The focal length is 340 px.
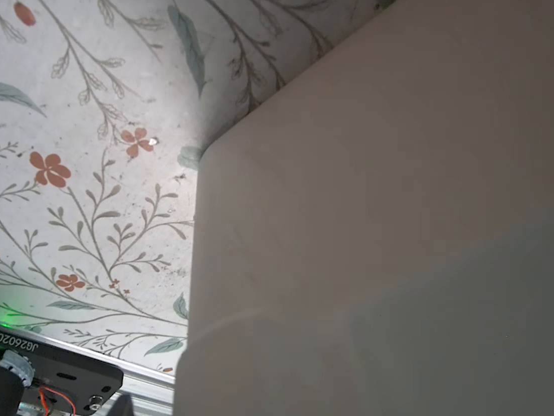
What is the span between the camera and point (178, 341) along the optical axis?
250 millimetres

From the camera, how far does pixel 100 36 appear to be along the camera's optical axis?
0.125 m

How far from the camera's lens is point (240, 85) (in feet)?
0.500

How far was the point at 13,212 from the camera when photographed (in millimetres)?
155

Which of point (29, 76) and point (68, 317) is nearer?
point (29, 76)

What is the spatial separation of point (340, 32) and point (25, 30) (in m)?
0.127

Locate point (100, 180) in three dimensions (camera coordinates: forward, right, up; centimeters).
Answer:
(15.9, -9.1, 1.3)

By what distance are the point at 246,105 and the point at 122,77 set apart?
5.6 cm

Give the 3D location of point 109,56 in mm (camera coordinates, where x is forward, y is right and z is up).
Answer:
(130, -69, 59)

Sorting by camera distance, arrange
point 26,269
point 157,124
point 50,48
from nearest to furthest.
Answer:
point 50,48, point 157,124, point 26,269

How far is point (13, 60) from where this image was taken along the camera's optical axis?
0.393 feet

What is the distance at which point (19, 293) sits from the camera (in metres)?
0.186

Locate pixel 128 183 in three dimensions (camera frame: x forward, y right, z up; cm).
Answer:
(16.4, -7.8, 1.2)

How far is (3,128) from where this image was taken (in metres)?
0.132

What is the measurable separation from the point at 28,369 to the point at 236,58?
0.806 feet

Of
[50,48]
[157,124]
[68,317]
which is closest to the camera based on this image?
[50,48]

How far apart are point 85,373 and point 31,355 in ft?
0.140

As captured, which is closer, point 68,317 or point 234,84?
point 234,84

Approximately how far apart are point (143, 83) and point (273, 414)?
0.128 meters

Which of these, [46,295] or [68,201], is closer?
[68,201]

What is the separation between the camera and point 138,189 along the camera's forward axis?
168 mm

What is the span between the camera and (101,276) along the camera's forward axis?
0.639 ft

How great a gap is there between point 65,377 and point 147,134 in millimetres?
207
